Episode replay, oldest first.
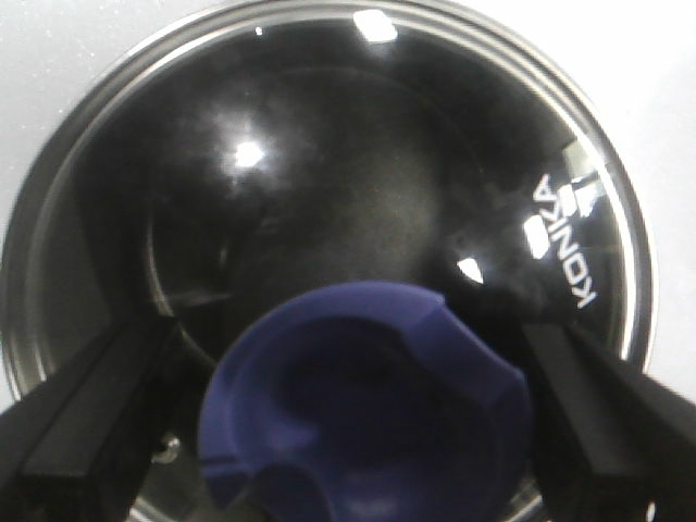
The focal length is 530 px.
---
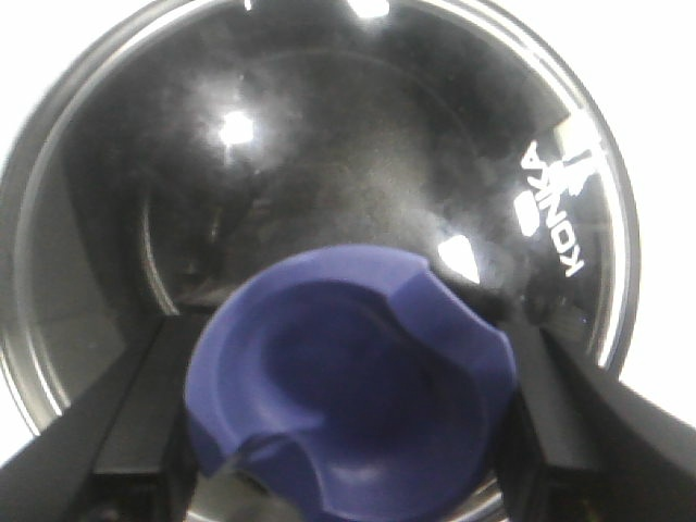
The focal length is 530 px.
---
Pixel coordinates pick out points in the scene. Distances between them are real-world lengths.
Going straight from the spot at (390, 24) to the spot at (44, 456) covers 160 mm.
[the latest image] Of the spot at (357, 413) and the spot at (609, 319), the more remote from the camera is the spot at (609, 319).
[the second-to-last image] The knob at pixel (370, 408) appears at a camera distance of 102 mm.
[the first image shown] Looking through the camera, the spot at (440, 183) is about 218 mm away.
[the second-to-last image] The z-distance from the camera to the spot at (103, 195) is 166 mm.
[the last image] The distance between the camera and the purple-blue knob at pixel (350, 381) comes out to 89 mm.
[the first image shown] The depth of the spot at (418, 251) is 222 mm.
